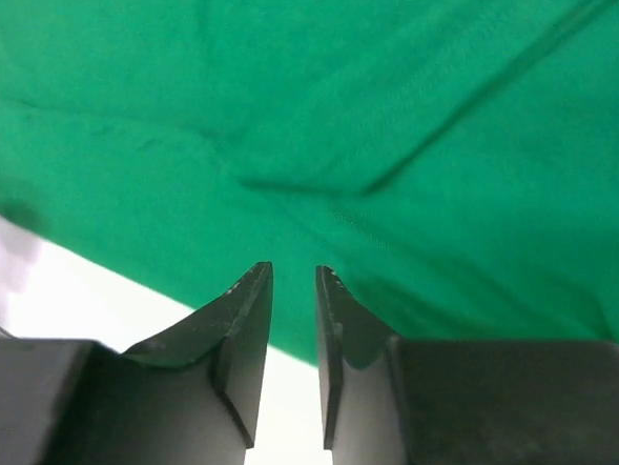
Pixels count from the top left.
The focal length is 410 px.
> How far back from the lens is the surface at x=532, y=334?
Close to 6in.
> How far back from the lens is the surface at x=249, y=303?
Close to 4in.
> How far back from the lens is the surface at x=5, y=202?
Close to 15in.
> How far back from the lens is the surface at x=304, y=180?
Close to 8in.
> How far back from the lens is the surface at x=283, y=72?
Close to 8in.
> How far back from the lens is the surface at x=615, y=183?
Close to 5in.
